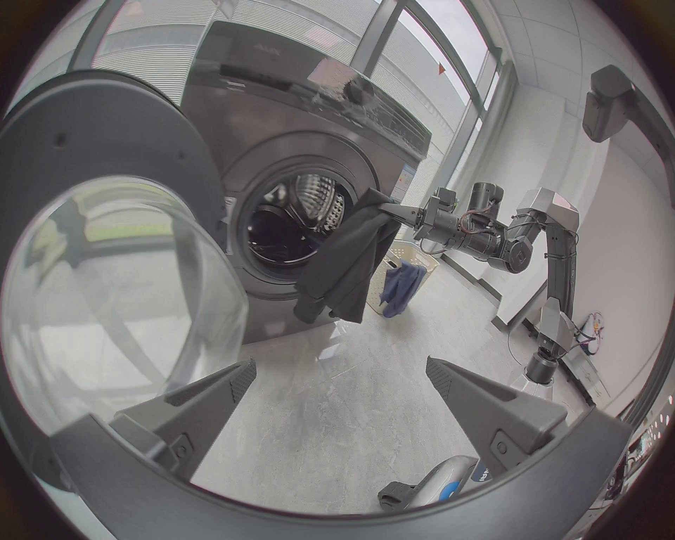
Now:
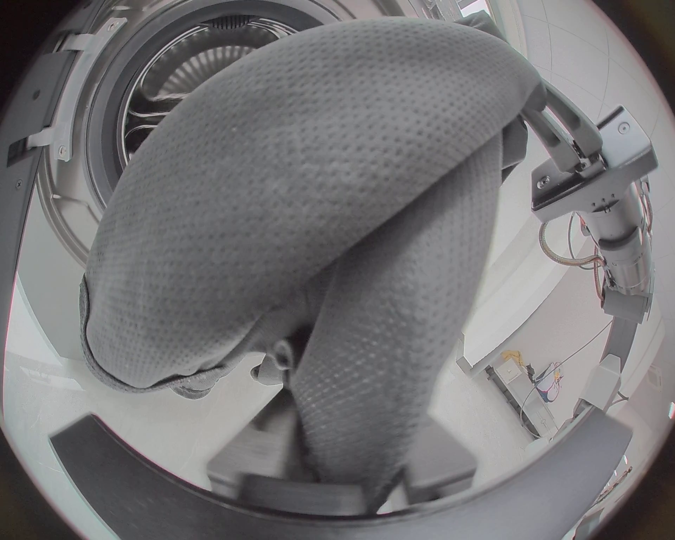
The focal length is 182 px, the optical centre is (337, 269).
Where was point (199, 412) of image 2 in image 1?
[295, 361]
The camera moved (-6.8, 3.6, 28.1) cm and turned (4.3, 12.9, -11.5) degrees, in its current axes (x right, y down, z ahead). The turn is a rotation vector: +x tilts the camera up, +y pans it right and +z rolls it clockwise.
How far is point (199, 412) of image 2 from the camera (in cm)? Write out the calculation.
Match in image 1: (295, 361)
Lens distortion: too large to triangulate
Depth by eye ≈ 26.0 cm
